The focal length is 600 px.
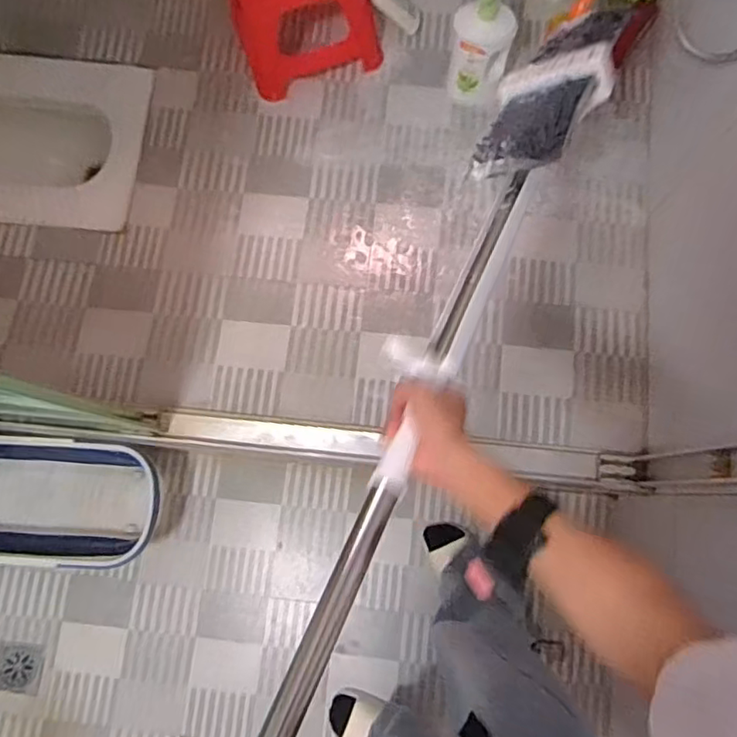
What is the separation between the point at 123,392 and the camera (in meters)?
1.25

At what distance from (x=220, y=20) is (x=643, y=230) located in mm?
1103

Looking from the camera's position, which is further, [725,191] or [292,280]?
[292,280]

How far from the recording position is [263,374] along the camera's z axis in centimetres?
125.8

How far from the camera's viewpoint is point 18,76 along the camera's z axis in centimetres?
147.6

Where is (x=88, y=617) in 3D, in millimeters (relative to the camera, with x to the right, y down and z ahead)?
(-622, 555, 1337)

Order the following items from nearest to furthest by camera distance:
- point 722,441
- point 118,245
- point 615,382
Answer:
point 722,441
point 615,382
point 118,245

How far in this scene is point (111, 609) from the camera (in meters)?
1.33

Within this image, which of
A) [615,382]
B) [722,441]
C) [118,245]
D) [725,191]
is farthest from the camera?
[118,245]

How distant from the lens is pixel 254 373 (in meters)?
1.26

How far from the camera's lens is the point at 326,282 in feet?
4.26

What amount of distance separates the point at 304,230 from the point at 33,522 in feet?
2.97

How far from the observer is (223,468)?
1.36 metres

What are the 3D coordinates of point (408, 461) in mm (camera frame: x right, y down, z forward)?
(35, 81, 513)

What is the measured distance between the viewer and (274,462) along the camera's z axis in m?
1.34

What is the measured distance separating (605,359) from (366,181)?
2.149 ft

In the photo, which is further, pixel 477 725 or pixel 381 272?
pixel 381 272

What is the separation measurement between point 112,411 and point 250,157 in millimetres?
645

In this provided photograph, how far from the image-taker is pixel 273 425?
1229mm

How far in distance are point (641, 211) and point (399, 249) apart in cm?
53.2

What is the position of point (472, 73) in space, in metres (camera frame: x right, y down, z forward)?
(0.227, -0.643, 1.304)

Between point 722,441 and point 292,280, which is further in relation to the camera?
point 292,280

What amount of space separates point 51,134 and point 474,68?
1.00 meters
